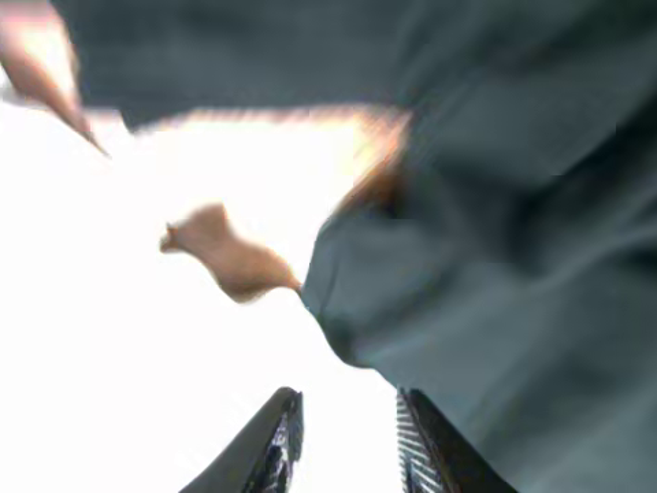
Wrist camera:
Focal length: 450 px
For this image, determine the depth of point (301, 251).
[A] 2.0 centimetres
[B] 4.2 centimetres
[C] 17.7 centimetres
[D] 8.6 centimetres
C
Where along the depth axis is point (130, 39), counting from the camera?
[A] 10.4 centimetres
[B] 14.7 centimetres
B
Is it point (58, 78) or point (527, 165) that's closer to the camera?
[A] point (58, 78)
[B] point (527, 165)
B
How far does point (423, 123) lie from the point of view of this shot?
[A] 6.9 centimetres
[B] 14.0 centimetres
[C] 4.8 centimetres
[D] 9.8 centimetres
B
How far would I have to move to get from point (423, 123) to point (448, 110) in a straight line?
0.9 centimetres
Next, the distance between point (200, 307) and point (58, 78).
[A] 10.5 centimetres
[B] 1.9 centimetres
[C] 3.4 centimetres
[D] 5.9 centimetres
A
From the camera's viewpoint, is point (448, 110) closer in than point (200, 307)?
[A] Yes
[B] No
A
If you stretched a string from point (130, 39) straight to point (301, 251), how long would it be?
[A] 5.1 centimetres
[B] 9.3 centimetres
B
